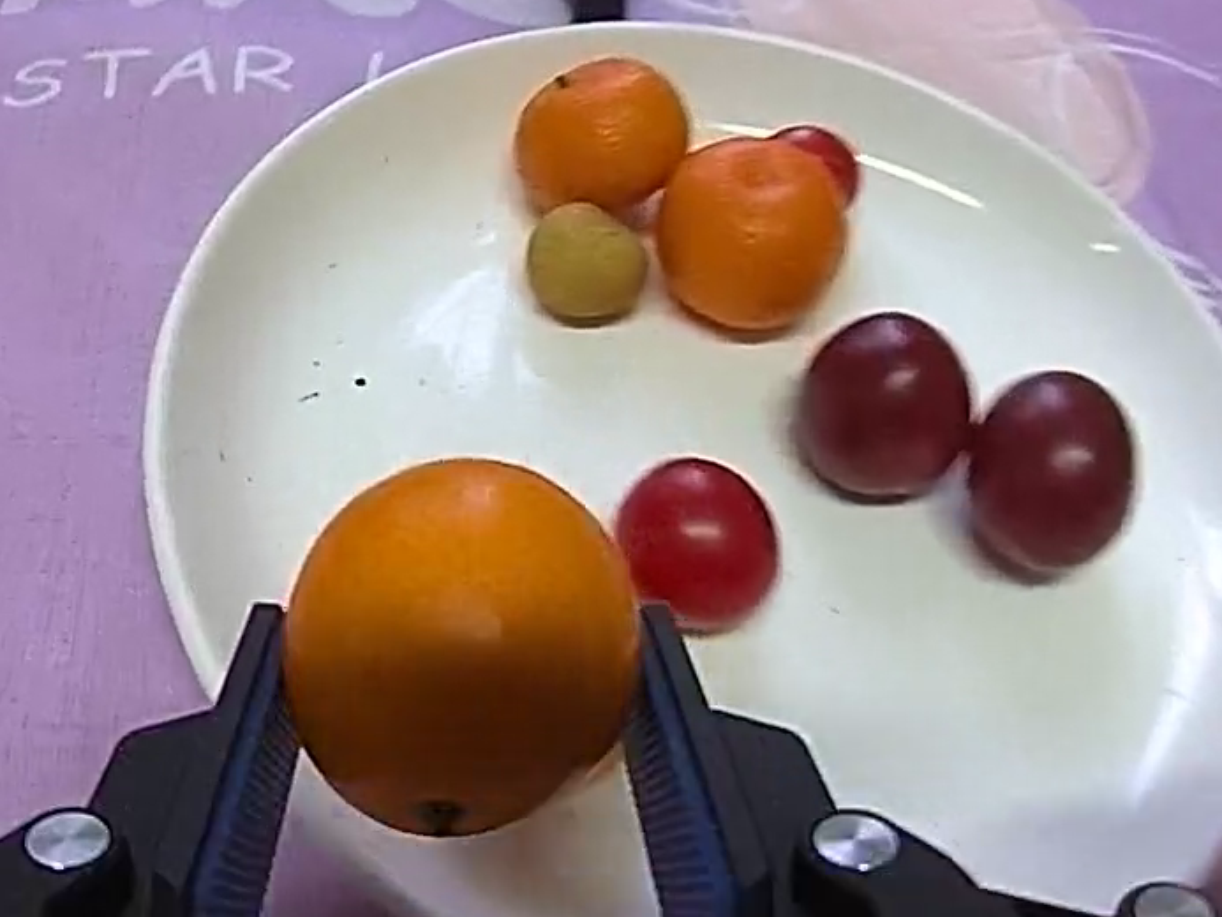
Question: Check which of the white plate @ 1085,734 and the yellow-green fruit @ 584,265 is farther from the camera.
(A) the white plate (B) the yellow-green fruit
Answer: B

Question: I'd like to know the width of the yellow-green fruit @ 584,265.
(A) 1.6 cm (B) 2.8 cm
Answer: B

